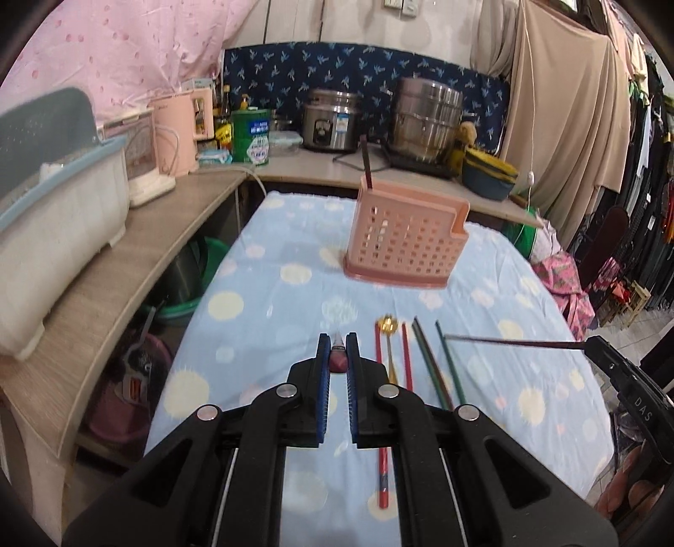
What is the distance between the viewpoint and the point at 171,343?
0.51m

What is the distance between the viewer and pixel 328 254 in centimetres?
44.6

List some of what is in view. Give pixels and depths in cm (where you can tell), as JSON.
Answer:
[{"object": "white dish tub", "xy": [55, 235]}, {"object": "wooden counter", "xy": [139, 261], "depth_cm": 31.2}, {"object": "blue spotted cloth", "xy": [274, 303], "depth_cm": 34.8}, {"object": "pink kettle", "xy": [176, 130], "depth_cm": 50.3}, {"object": "gold spoon", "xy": [388, 326], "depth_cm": 33.5}, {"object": "dark red chopstick", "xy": [338, 359]}]

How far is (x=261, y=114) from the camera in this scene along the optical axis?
64.4 cm

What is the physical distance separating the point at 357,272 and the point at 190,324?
262 millimetres

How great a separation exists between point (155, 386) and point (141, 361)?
0.07m

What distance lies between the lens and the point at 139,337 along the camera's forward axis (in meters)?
0.46

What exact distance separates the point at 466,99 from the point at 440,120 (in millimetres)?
461

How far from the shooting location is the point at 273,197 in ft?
2.02

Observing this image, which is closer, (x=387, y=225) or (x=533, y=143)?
(x=387, y=225)

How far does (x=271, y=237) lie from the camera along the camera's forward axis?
1.527 ft

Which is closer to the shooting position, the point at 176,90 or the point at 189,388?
the point at 189,388

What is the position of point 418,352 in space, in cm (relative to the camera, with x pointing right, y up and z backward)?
(10.6, -10.5, -31.7)

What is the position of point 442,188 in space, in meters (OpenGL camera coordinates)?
(0.364, 0.292, -0.812)

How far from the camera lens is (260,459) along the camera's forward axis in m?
0.04

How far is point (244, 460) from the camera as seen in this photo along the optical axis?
4.4 centimetres

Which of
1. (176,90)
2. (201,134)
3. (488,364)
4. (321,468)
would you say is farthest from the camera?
(176,90)

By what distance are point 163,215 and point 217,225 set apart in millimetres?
343
